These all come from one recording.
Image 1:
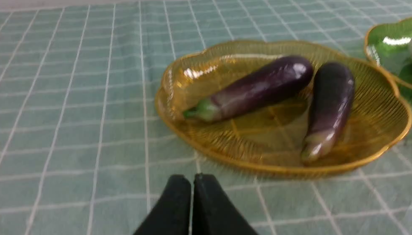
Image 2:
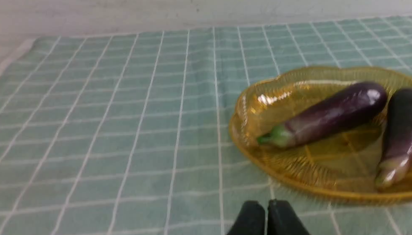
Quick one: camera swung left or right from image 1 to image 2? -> Left
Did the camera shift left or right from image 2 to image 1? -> Right
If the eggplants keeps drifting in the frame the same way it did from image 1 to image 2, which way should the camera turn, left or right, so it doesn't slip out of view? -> Right
